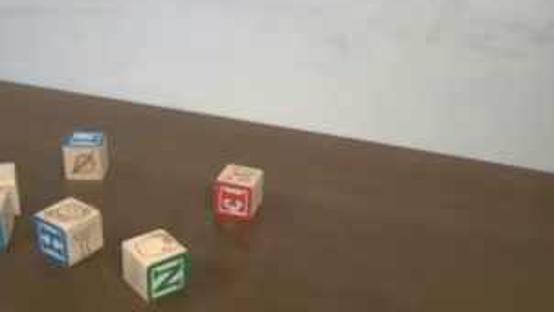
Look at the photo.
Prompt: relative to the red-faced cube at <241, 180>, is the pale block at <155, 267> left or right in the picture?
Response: left

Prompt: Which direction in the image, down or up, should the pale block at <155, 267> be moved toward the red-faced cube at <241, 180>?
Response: up

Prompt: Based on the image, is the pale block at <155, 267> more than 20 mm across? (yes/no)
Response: yes

